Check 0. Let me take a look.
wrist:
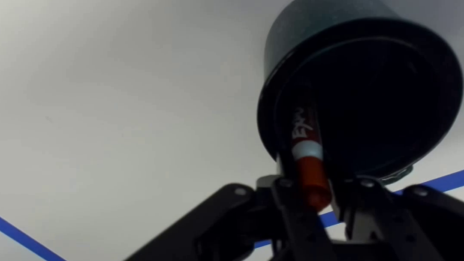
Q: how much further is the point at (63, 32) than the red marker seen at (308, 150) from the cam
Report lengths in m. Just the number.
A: 0.084
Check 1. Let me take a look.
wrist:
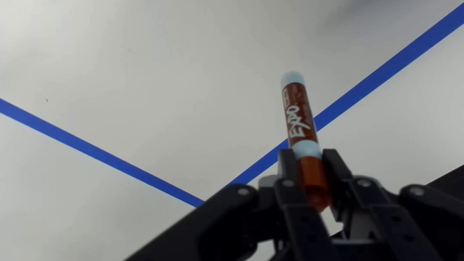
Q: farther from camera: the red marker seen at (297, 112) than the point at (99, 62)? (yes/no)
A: No.
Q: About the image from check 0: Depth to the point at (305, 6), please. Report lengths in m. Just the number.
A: 0.188
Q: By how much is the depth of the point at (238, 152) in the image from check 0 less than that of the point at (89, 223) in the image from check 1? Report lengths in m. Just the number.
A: 0.290
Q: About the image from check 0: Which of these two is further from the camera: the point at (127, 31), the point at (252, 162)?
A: point at (252, 162)
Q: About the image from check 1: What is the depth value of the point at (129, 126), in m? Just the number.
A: 0.441
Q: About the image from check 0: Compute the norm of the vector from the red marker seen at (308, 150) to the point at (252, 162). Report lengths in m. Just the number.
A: 0.149
